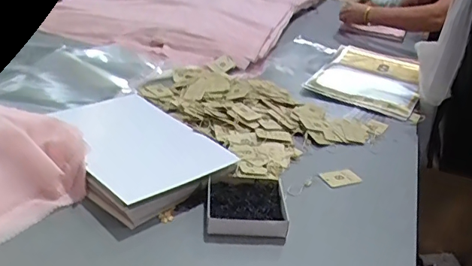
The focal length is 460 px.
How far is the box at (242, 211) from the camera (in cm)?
63.4
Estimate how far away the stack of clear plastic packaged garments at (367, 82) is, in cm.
115.0
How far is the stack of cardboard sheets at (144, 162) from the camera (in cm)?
71.2
